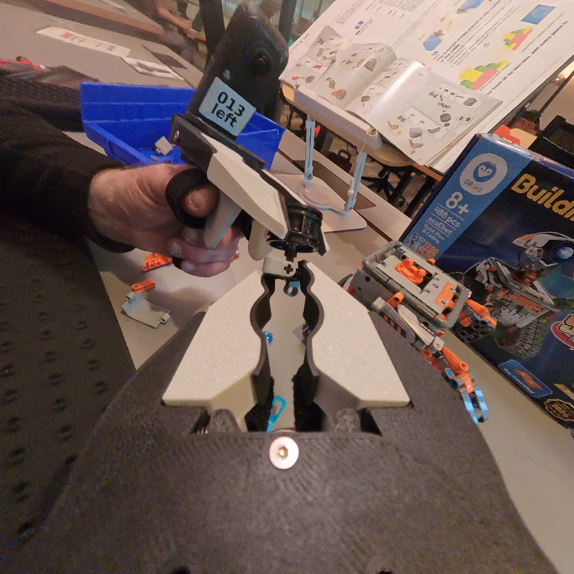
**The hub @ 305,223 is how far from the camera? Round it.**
Close to 13 cm.

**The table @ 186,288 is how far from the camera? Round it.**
Close to 30 cm.

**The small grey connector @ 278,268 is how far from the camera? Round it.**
Close to 12 cm.

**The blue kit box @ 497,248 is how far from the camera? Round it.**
Close to 30 cm.

